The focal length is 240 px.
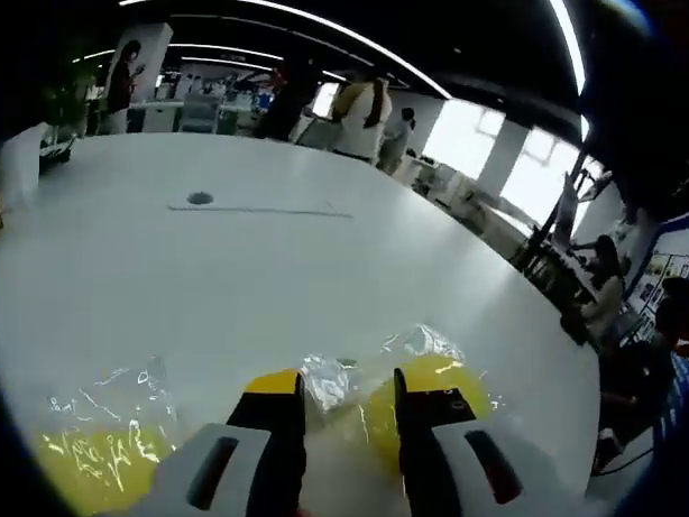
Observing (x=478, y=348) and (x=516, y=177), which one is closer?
(x=478, y=348)

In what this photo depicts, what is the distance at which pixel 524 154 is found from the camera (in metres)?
3.22

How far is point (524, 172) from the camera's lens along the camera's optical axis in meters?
3.28

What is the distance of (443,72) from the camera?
3.35m

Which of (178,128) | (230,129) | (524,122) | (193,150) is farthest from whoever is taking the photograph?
(524,122)

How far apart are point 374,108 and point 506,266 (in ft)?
5.22

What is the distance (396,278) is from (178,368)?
0.25 m

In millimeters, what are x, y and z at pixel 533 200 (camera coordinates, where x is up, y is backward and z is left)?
(1069, -3199, -3416)

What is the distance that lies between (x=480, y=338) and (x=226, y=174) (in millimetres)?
480

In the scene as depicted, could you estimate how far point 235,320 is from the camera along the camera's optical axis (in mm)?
160

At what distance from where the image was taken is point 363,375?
6.05 inches

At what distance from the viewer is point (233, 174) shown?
15.58 inches

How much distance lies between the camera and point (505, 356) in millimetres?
220

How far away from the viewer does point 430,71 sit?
3.56 m

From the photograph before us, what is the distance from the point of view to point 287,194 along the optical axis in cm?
39.2

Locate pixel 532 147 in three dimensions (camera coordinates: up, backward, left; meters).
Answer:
(2.121, -3.066, -3.542)

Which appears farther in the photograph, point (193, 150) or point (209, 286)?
point (193, 150)

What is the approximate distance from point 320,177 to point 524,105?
449.2 centimetres

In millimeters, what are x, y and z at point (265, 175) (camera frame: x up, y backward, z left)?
(167, -440, 160)

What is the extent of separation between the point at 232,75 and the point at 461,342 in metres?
6.28

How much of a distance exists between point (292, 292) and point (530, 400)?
285mm

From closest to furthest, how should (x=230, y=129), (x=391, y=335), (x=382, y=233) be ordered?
(x=391, y=335) < (x=382, y=233) < (x=230, y=129)

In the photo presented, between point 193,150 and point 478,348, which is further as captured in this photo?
point 193,150
